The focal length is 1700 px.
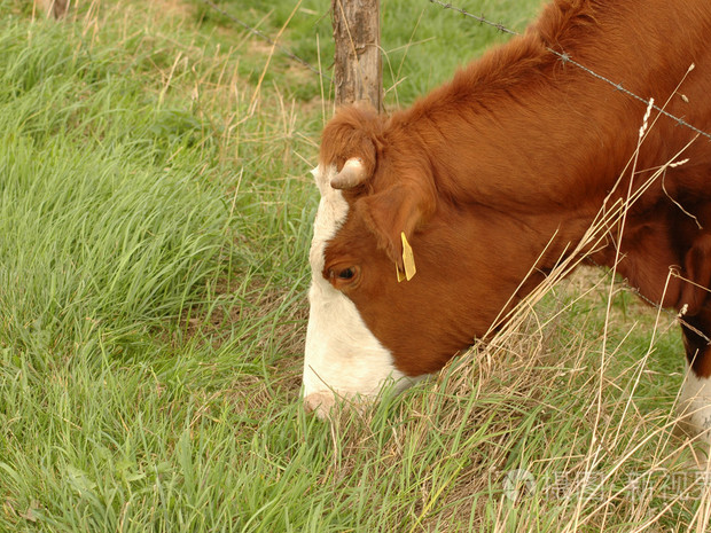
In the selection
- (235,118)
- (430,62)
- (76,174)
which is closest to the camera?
(76,174)

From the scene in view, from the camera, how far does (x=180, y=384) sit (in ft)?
20.8

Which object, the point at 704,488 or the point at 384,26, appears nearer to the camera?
the point at 704,488

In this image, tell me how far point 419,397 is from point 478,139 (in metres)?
1.30

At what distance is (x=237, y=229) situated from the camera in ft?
27.3

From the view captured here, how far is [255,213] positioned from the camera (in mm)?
8562

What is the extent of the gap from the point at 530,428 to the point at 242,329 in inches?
65.6

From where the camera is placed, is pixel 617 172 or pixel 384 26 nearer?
pixel 617 172

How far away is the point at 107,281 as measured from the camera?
7195 mm

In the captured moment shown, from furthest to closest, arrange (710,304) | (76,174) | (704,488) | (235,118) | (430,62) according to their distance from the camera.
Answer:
(430,62) > (235,118) > (76,174) > (710,304) > (704,488)

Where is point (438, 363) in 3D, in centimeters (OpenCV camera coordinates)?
(31, 36, 623)

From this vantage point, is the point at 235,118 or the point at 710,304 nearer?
the point at 710,304

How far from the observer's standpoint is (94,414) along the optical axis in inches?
229

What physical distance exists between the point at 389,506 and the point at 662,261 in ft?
4.91

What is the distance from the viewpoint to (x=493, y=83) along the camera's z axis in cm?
563

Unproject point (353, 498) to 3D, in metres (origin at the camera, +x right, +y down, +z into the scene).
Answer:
(-0.01, 0.75, 5.49)

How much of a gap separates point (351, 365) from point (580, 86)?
133 centimetres

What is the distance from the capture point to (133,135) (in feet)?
30.6

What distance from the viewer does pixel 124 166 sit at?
8.54m

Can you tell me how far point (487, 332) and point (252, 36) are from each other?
8.06 m

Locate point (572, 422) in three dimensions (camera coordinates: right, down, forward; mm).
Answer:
(788, 565, 6153)

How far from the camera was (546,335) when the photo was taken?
706cm

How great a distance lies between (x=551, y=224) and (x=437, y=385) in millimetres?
949
